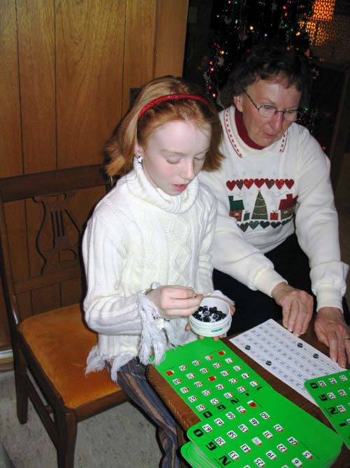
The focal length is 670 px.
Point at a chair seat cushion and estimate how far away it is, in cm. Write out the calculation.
Position in the image: (66, 354)
Edges: (41, 313), (94, 399)
Size in the image = √((94 - 41)² + (399 - 313)²) = 101 px
Actual size ≈ 27.8 cm
Depth = focal length × actual size / size in the image = 670 × 27.8 / 101 = 184.4 cm
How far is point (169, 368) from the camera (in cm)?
141.8
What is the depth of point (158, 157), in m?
1.56
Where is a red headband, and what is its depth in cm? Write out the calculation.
Position in the image: (171, 99)
Edges: (142, 107), (205, 99)
Size in the image = √((205 - 142)² + (107 - 99)²) = 64 px
Actual size ≈ 14.7 cm
Depth = focal length × actual size / size in the image = 670 × 14.7 / 64 = 153.9 cm
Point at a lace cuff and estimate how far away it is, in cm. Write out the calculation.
Position in the image: (151, 331)
Edges: (152, 285), (155, 364)
Size in the image = √((155 - 152)² + (364 - 285)²) = 79 px
Actual size ≈ 17.1 cm
Depth = focal length × actual size / size in the image = 670 × 17.1 / 79 = 145.0 cm
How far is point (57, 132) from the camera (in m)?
2.04
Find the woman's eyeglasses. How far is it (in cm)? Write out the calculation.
Position in the image: (274, 111)
Edges: (243, 91), (299, 117)
Size in the image = √((299 - 243)² + (117 - 91)²) = 62 px
Actual size ≈ 17.3 cm
Depth = focal length × actual size / size in the image = 670 × 17.3 / 62 = 187.0 cm
